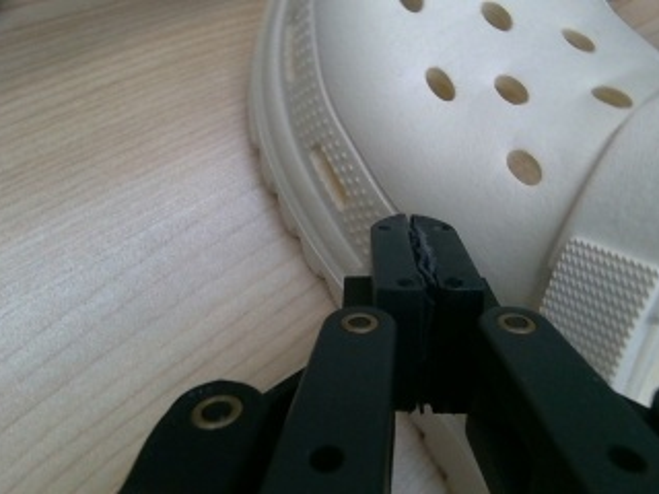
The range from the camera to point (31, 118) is 139 millimeters.
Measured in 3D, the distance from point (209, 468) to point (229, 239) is 99 millimeters.
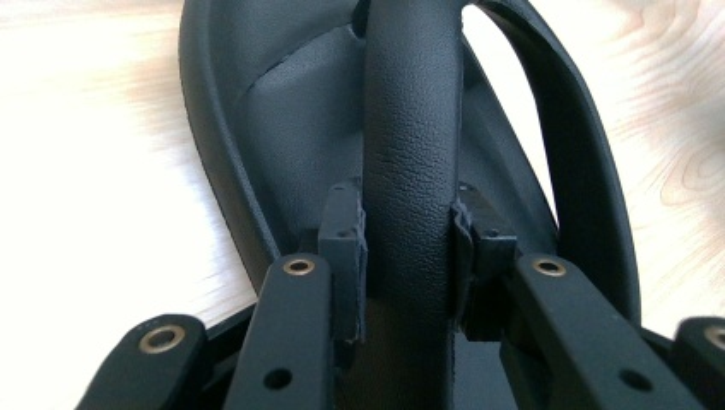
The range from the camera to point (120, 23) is 154 millimeters.
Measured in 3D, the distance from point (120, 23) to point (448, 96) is 145 millimeters.
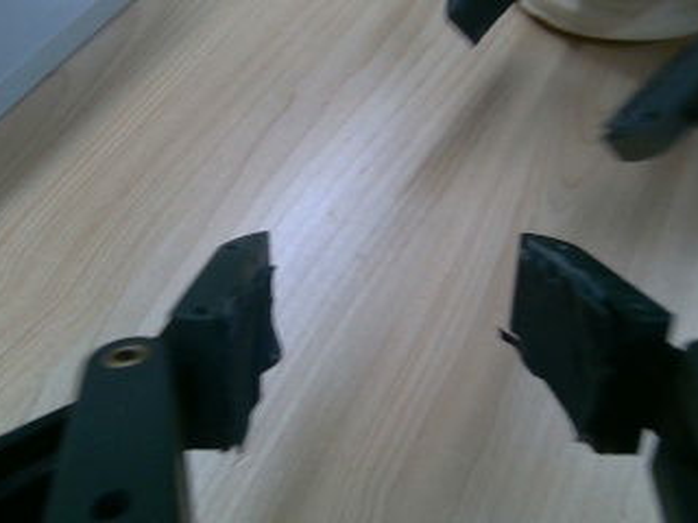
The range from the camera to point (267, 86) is 220 millimeters.
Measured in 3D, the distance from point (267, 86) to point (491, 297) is 139 millimeters.
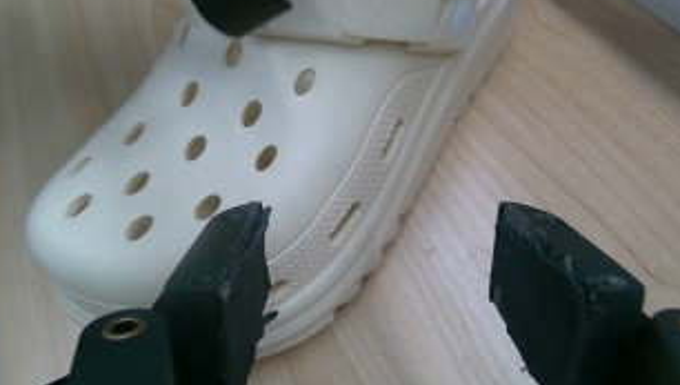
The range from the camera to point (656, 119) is 214 millimeters.
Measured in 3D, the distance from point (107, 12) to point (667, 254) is 340 millimeters.
